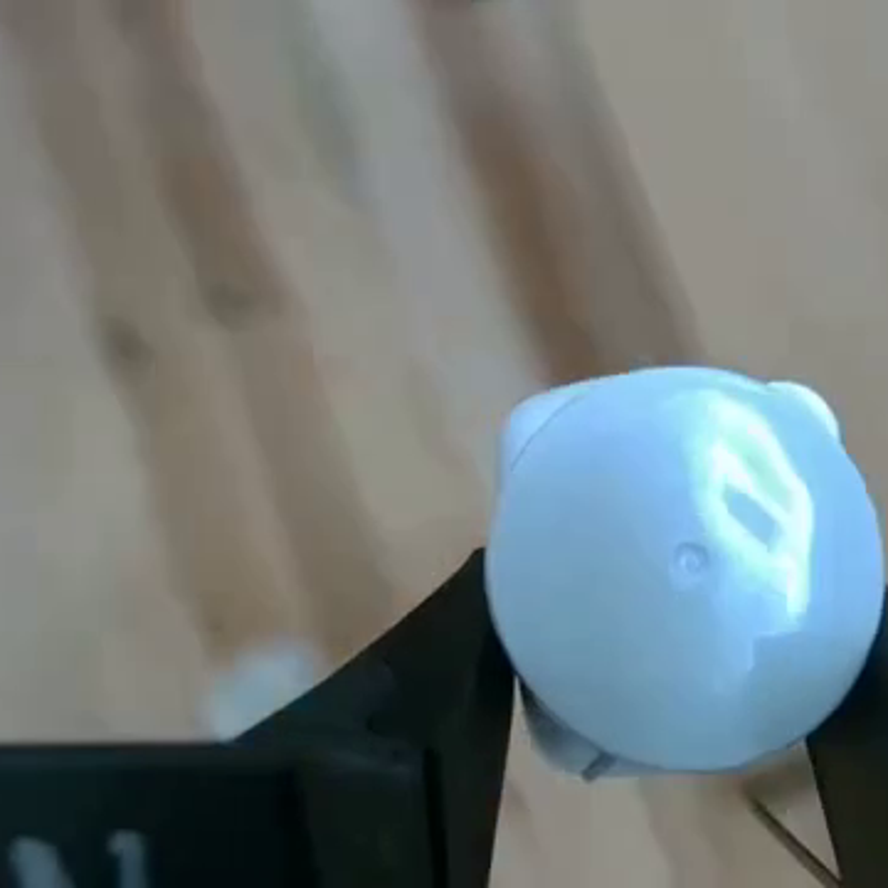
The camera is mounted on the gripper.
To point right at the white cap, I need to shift 1 mm right and 20 mm up.
